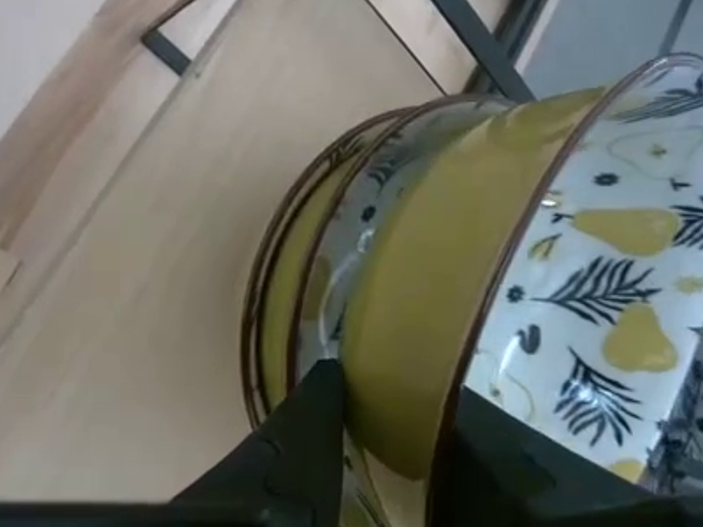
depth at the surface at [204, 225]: 0.172 m
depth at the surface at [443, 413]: 0.079 m
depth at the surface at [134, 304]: 0.160 m
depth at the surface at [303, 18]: 0.191 m
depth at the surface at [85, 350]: 0.152 m
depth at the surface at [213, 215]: 0.174 m
